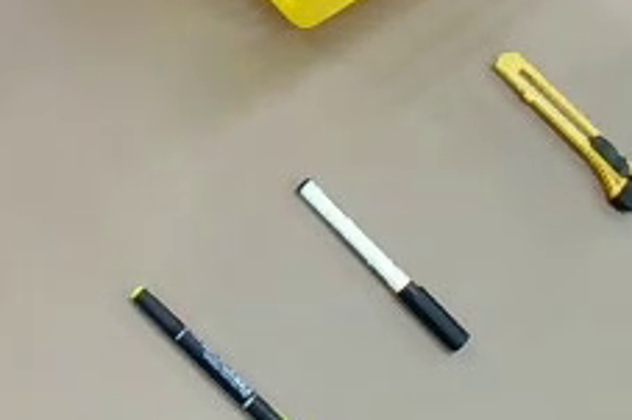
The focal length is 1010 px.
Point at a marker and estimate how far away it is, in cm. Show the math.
Position in the image: (405, 287)
Opposite edges: (302, 184), (461, 344)
Apparent span = √((461 − 302)² + (344 − 184)²) = 226 px
Physical span ≈ 13.5 cm
Depth = focal length × physical span ÷ apparent span = 1010 × 13.5 ÷ 226 = 60.3 cm
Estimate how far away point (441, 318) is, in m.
0.595
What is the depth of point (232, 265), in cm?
57.4
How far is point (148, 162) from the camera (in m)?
0.582
